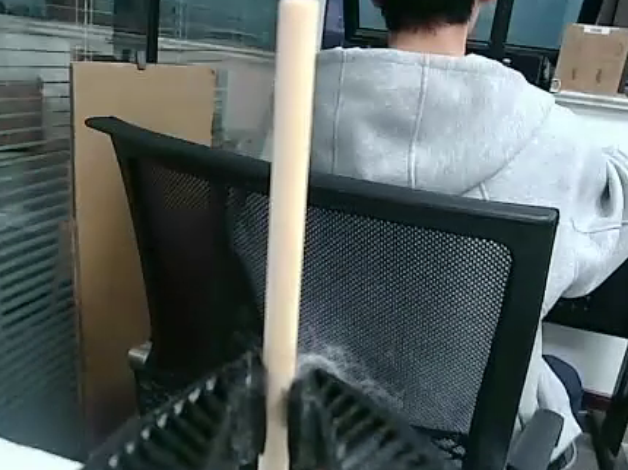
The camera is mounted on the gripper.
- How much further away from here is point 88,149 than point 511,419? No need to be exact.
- 20 in.
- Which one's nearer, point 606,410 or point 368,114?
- Point 368,114.
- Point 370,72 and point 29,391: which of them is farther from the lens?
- Point 29,391.
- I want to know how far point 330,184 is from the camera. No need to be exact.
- 24 in.
